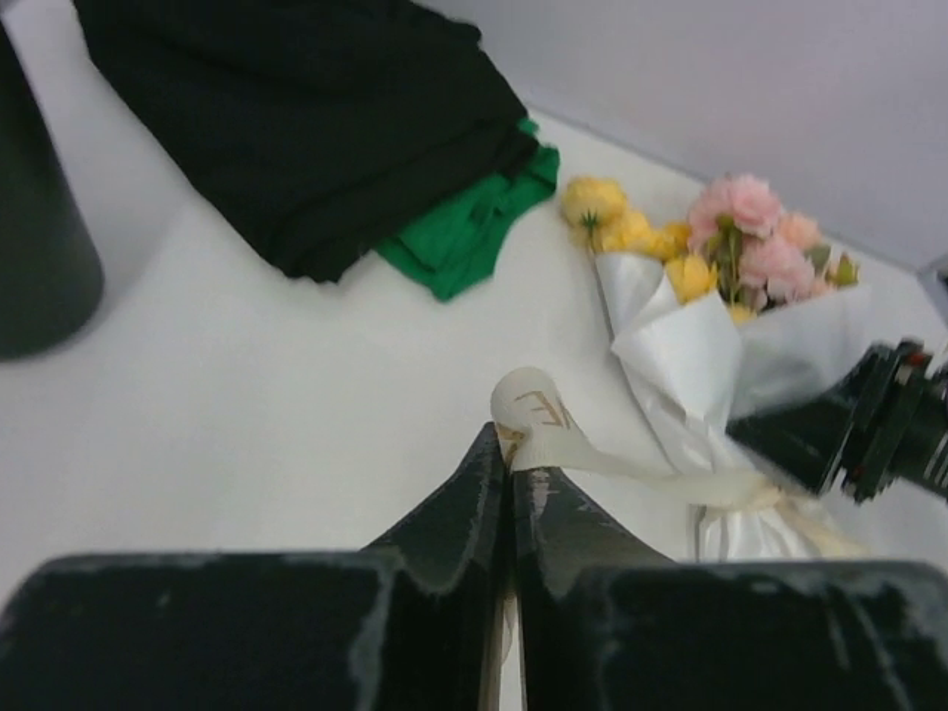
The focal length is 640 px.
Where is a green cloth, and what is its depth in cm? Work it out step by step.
Position in the image: (445, 251)
Opposite edges: (462, 192), (499, 250)
Span in the image = sqrt((499 - 462)**2 + (250 - 192)**2) = 69 px
Real span ~ 5.3 cm
Depth = focal length * real span / span in the image = 640 * 5.3 / 69 = 49.2 cm
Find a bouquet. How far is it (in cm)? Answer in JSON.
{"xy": [754, 314], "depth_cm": 50.3}
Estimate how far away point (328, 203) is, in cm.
40.8
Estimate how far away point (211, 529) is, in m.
0.336
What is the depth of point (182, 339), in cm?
38.0
